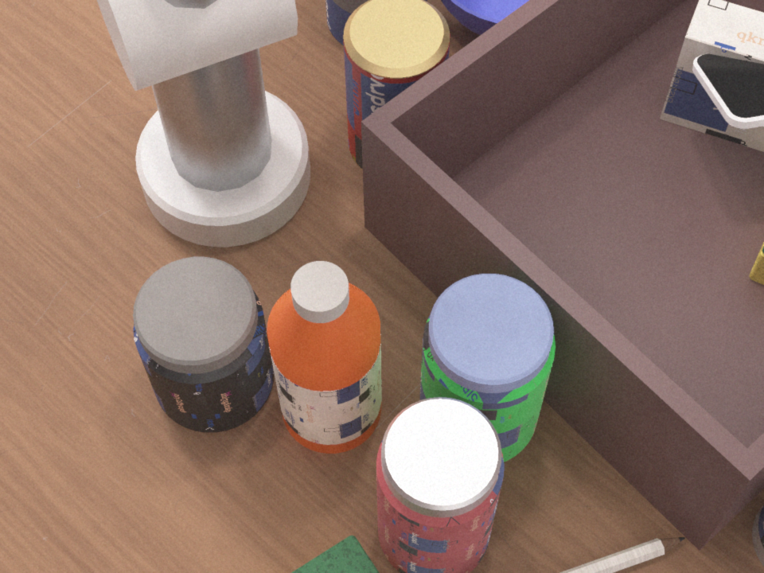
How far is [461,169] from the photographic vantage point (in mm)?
877

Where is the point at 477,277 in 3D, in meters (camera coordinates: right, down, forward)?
(0.053, -0.005, 0.702)

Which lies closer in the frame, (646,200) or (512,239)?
(512,239)

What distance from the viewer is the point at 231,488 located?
77.2cm

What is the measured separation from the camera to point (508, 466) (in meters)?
0.78

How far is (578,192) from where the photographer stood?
86.9cm

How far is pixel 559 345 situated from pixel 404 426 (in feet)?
0.41

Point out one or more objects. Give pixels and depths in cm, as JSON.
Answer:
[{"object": "jar", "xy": [491, 353], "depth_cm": 68.0}]

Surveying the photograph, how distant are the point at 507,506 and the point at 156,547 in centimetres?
21.1

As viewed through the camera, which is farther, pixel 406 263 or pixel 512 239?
pixel 406 263

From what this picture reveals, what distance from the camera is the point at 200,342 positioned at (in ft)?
2.33

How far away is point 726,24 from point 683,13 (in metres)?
0.12

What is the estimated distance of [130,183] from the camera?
879 millimetres

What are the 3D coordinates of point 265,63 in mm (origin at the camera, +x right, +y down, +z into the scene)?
(-85, -163, 928)

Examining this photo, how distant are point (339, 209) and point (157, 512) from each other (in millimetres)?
239

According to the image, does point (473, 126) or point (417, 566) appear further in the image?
point (473, 126)

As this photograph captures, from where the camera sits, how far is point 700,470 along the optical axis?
68.5 centimetres

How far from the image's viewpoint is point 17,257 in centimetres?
85.1
